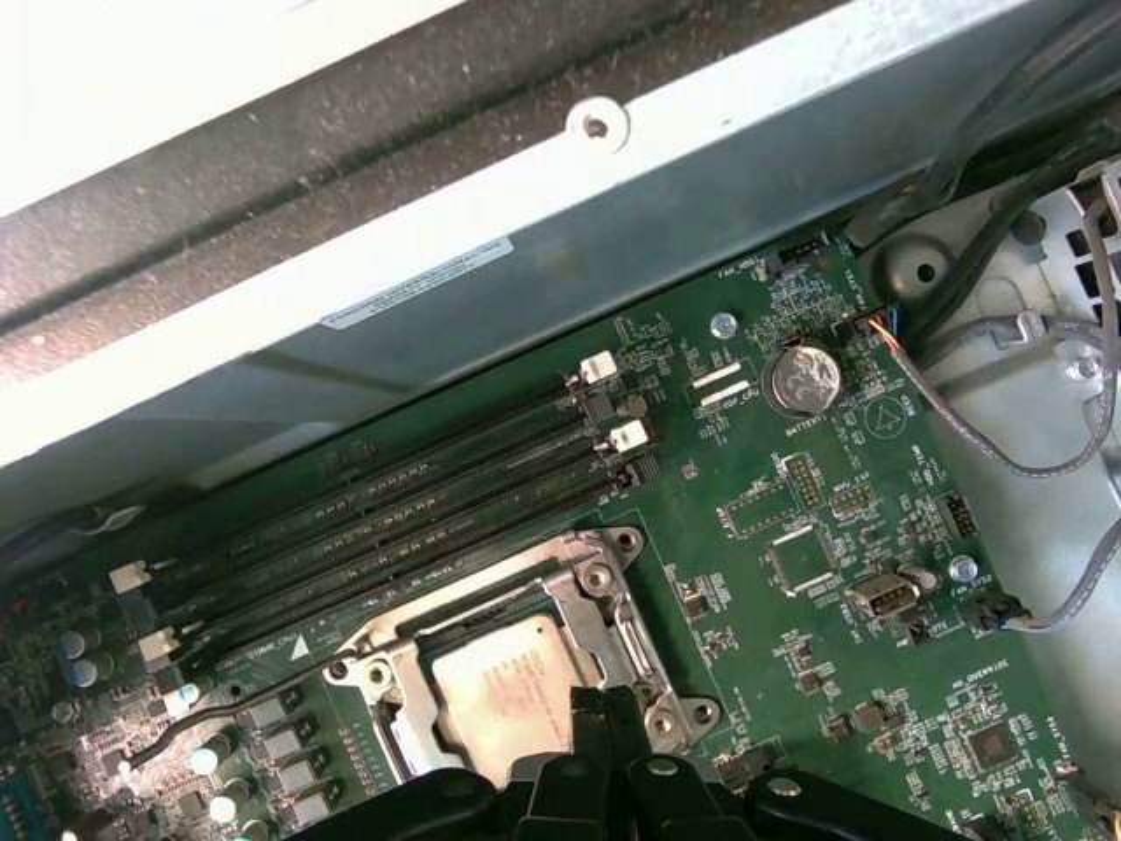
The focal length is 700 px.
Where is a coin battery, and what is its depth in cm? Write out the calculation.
Pixel: (811, 372)
Edge pixels: (771, 380), (841, 380)
Apparent size = 841 - 771 = 70 px
True size ≈ 2.0 cm
Depth = focal length * true size / apparent size = 700 * 2.0 / 70 = 20.0 cm
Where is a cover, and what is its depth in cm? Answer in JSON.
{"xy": [606, 631], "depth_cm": 19.8}
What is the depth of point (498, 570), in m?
0.20
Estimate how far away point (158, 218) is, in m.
0.06
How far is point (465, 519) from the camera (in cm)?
20.4
